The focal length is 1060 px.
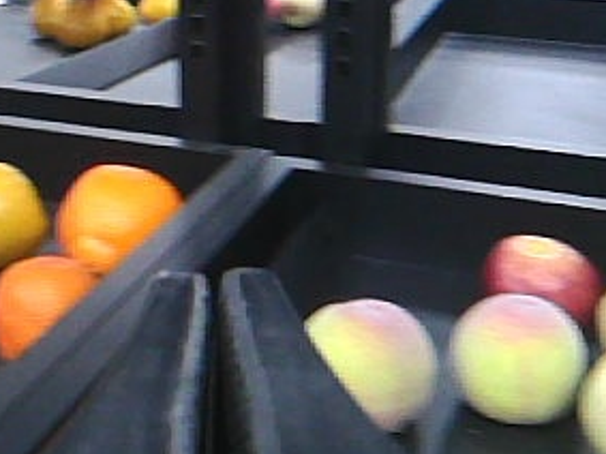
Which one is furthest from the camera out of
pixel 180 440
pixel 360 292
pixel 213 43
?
pixel 213 43

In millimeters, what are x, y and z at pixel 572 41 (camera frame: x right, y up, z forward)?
(388, 269, 1555)

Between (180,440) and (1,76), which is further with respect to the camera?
(1,76)

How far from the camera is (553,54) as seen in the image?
58.37 inches

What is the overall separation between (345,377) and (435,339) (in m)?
0.156

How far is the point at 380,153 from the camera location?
926 mm

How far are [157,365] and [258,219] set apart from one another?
706 millimetres

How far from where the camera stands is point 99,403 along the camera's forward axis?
0.295ft

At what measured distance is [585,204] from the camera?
0.820 metres

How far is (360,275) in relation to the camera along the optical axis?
850 mm

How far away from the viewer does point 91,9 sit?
1455mm

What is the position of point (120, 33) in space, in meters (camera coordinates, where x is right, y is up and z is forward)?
(-0.266, 0.282, 1.518)

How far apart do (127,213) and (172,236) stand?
50mm

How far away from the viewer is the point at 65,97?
1046 mm

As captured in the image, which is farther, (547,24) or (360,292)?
(547,24)

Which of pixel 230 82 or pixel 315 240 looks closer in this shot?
pixel 315 240

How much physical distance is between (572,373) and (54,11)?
3.398 ft

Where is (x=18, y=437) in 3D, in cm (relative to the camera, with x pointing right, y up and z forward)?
(-13.7, -10.1, 51.9)

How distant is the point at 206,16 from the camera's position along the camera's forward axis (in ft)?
2.913

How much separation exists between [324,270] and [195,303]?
73.9 centimetres

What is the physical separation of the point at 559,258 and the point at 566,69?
28.87 inches

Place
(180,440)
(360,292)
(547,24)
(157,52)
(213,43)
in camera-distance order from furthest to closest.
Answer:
(547,24)
(157,52)
(213,43)
(360,292)
(180,440)

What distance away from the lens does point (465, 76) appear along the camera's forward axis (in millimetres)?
1363
